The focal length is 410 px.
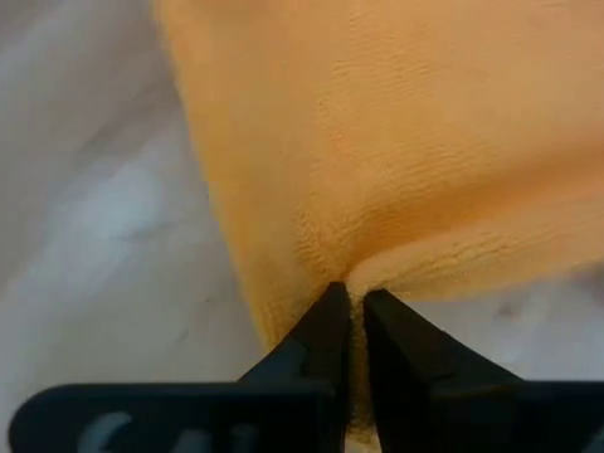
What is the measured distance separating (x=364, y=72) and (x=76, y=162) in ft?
0.299

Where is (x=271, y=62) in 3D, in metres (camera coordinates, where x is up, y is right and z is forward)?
(0.051, -0.010, 0.127)

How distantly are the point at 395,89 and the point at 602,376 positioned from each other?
5.09 inches

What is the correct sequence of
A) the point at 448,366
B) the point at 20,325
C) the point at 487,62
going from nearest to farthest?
the point at 448,366 → the point at 20,325 → the point at 487,62

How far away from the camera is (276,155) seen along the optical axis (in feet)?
0.405

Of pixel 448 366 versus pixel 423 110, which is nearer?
pixel 448 366

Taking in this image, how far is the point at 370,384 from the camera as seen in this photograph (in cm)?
8.9

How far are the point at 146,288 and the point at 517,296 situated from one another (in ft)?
0.406

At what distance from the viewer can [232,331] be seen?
0.123 meters

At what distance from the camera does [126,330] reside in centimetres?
11.7

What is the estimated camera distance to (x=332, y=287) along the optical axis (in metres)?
0.102

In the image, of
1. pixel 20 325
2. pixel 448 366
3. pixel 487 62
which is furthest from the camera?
pixel 487 62

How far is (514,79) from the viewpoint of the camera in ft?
0.447

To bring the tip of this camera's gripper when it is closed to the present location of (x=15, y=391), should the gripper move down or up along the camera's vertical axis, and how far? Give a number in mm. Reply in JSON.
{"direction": "down", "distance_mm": 24}

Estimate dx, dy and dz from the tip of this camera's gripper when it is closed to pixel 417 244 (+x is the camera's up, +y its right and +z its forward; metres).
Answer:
(0.015, 0.021, 0.009)

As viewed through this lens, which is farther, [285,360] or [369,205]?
[369,205]

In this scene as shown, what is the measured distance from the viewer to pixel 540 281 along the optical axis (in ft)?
0.469

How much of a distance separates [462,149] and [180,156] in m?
0.088

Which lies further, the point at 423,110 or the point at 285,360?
the point at 423,110

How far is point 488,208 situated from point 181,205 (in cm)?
9.5

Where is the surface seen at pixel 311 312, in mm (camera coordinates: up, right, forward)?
(-18, 2, 86)

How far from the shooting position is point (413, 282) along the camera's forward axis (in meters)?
0.116

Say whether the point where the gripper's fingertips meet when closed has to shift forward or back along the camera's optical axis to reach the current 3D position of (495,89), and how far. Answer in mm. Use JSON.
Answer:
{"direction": "forward", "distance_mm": 25}

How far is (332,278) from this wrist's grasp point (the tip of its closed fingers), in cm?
1.0

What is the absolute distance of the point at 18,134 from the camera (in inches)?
4.62

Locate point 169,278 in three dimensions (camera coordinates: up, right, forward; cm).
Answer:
(-1.5, -3.9, 12.1)

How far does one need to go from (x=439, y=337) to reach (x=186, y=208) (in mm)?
83
